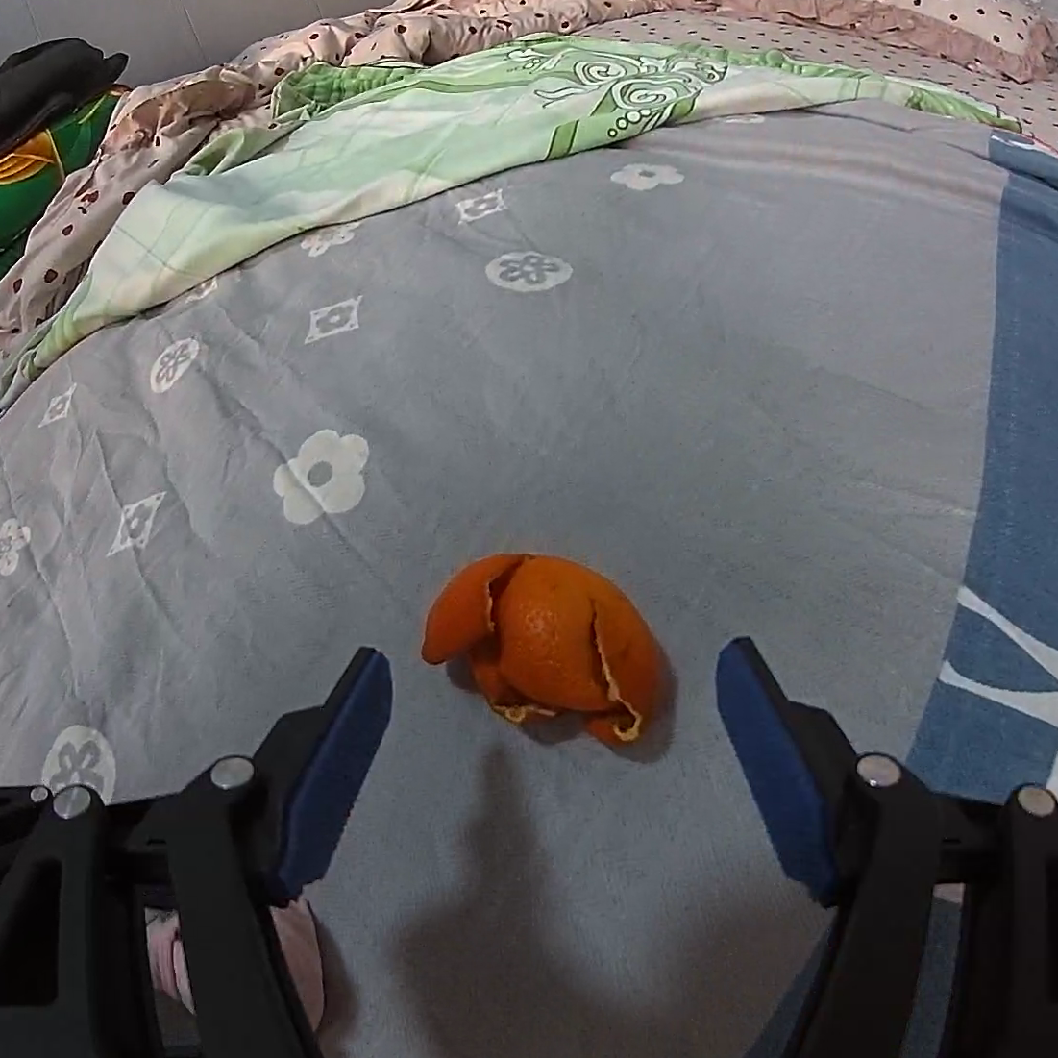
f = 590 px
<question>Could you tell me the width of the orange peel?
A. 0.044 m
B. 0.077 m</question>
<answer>A</answer>
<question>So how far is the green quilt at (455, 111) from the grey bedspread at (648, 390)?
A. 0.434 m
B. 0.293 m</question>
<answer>A</answer>
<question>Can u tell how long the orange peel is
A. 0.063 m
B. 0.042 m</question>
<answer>A</answer>
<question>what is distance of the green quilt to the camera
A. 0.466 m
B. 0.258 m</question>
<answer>A</answer>
